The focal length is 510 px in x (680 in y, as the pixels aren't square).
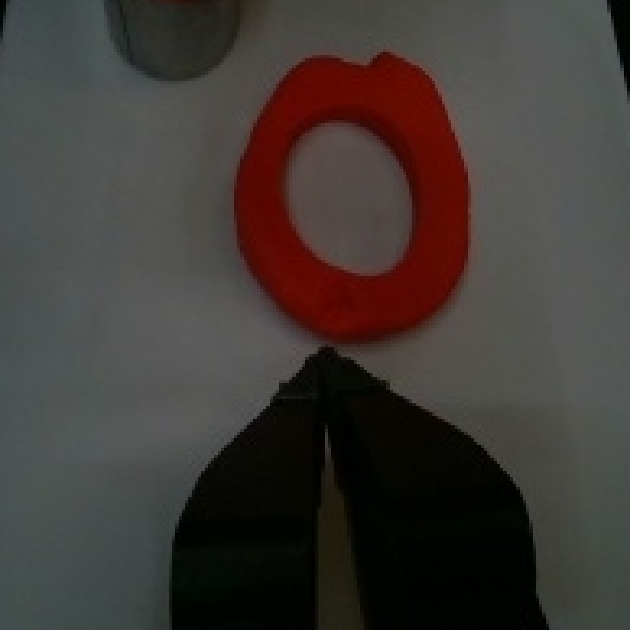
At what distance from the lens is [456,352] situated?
0.655 feet

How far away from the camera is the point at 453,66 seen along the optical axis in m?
0.230

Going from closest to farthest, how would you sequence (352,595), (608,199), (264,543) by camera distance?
(264,543)
(352,595)
(608,199)

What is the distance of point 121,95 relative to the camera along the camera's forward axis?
0.676 ft

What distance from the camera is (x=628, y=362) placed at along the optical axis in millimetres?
208

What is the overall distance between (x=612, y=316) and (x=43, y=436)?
22.3cm

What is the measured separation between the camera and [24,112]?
199 millimetres

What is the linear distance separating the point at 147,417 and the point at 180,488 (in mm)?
22

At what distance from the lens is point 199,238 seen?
0.197m

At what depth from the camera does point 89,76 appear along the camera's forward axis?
0.677ft

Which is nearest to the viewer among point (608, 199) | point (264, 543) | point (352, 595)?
point (264, 543)

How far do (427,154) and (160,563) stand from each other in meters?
0.153

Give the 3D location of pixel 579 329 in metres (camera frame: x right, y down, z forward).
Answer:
(0.109, 0.005, 0.209)

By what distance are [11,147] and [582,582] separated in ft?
0.815

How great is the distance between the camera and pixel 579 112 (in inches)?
9.18

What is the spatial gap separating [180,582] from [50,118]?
17.9cm

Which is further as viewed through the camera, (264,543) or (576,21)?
(576,21)

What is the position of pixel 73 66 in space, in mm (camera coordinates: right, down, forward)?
(-100, -77, 206)

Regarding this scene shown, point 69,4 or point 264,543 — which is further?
point 69,4

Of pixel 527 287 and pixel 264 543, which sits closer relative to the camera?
pixel 264 543

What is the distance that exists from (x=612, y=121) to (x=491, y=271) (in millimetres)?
89

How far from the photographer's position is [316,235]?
0.203 m

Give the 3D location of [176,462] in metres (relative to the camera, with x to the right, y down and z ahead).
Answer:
(-0.048, 0.039, 0.178)
